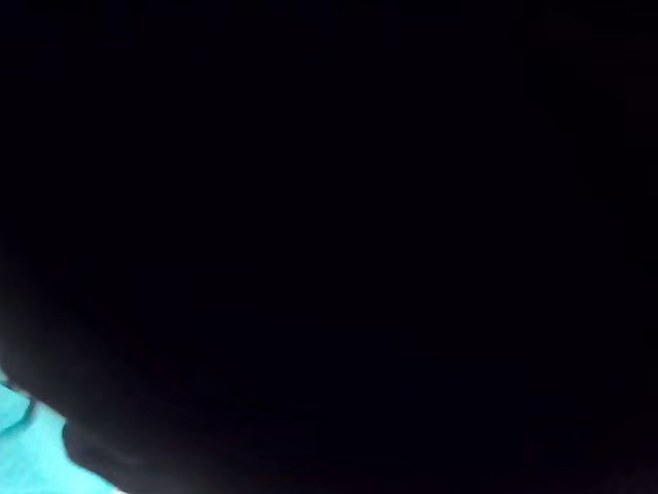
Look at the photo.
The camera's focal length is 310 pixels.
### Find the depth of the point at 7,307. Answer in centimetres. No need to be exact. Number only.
6

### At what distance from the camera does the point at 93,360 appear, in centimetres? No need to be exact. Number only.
6

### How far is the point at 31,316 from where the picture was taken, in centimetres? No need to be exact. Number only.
6

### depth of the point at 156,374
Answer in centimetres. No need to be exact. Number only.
6

